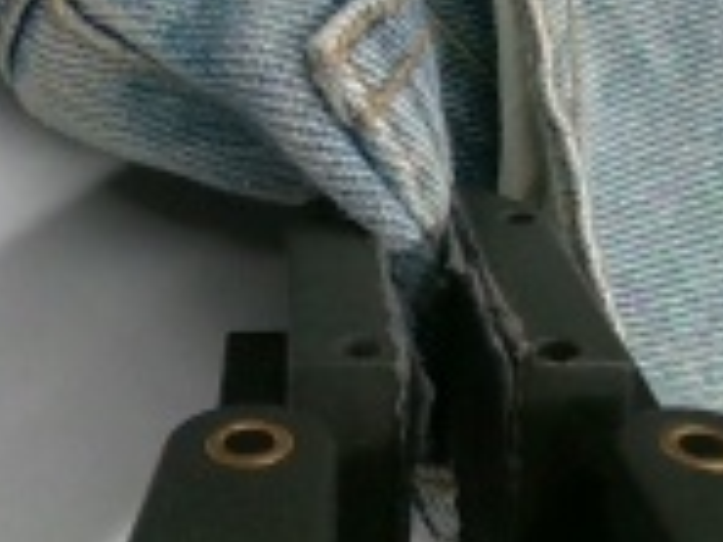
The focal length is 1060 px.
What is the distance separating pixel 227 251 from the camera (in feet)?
0.39

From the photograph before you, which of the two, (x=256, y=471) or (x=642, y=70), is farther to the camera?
(x=642, y=70)

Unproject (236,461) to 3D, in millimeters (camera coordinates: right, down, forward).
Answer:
(-8, 12, 69)

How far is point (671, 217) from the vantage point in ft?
0.41

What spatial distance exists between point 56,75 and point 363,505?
0.05 metres

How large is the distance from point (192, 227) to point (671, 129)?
2.32 inches

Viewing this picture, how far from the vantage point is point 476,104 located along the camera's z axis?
0.12 m

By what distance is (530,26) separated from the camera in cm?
11.2

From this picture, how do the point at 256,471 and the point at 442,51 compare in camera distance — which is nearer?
the point at 256,471

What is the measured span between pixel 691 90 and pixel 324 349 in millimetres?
74

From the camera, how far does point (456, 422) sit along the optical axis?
0.10 metres

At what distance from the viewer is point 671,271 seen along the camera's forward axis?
12.1cm

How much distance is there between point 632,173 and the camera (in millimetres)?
123

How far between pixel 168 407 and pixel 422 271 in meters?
0.04

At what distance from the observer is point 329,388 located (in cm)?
7.9

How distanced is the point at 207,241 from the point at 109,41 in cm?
2.8

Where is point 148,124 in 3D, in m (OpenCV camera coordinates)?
(-0.020, -0.014, 0.099)

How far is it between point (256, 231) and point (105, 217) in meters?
0.02

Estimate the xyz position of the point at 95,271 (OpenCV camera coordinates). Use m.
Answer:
(-0.031, 0.000, 0.122)

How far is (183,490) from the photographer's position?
6.6 centimetres
